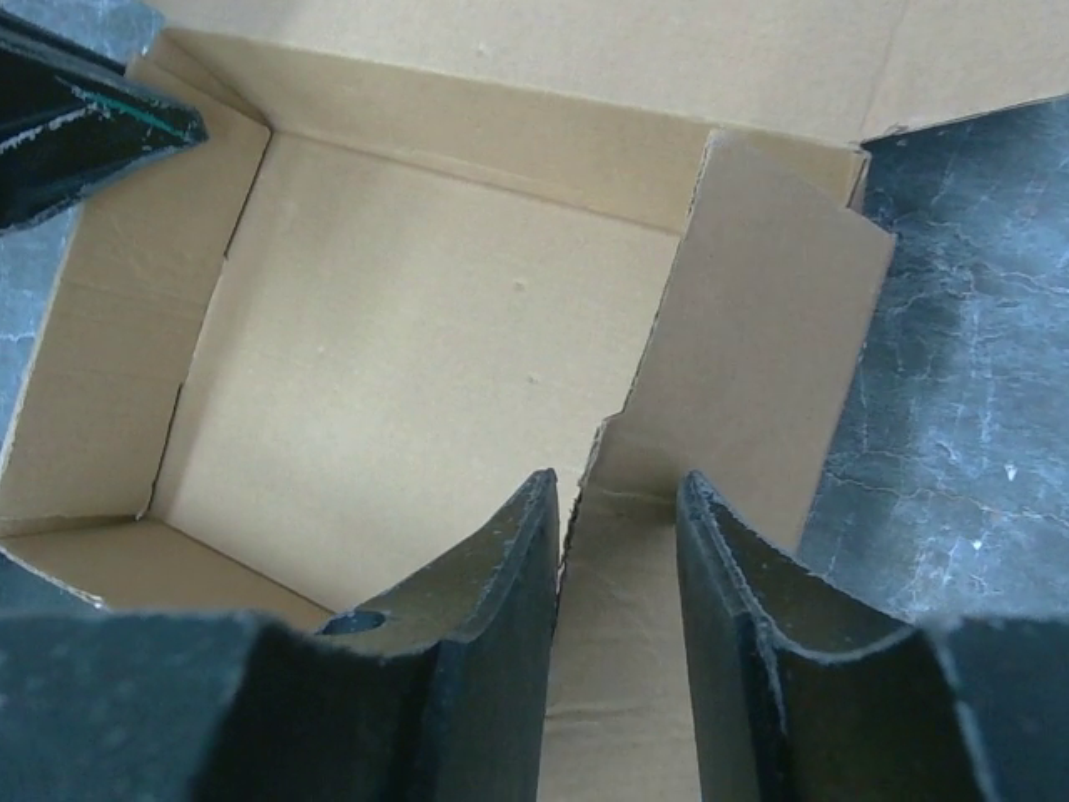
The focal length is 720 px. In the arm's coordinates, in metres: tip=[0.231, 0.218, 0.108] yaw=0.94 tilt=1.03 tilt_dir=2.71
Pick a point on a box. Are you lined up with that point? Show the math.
Box: pixel (443, 291)
Where the gripper would land if it went straight down: (616, 484)
Gap right in the image ≈ -0.102 m
Gap up in the image ≈ 0.073 m
Image right, in the arm's axes = (cos(yaw), sin(yaw)) = (cos(0.94), sin(0.94)) = (0.590, 0.808)
Image up, in the arm's axes = (-sin(yaw), cos(yaw)) = (-0.808, 0.590)
Move = gap right · image right + gap up · image up = -0.102 · (0.590, 0.808) + 0.073 · (-0.808, 0.590) = (-0.119, -0.039) m
New position = tip + move = (0.231, 0.218) + (-0.119, -0.039) = (0.112, 0.179) m
Distance to move = √((-0.119)² + (-0.039)²) = 0.125 m
Lined up (within 0.02 m)? 0.125 ≥ 0.02, so no
